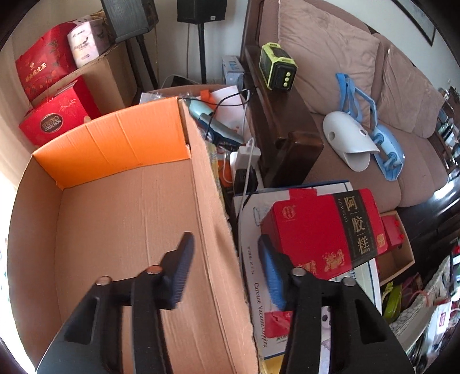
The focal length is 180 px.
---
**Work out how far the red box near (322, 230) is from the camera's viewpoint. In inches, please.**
8.1

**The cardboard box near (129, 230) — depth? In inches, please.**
7.3

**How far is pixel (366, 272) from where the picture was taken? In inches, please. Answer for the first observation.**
9.4

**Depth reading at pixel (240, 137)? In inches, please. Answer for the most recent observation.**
19.7

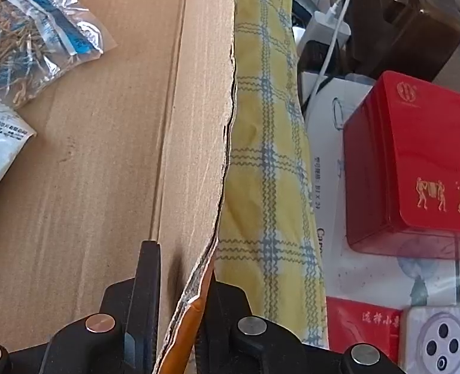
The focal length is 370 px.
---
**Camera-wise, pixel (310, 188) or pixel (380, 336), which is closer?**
pixel (310, 188)

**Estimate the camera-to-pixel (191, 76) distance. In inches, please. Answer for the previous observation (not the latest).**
30.1

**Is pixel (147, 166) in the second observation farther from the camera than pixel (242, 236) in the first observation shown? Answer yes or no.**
No.

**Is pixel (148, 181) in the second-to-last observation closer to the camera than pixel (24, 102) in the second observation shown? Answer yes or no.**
No.

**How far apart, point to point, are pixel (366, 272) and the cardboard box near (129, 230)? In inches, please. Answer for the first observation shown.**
16.1

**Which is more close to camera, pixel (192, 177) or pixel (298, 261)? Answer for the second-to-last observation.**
pixel (298, 261)

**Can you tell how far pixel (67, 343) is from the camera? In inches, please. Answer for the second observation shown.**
2.7

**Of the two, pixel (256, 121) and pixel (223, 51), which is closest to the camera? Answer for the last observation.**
pixel (223, 51)

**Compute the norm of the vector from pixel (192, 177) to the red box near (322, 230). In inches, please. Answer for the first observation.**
7.2

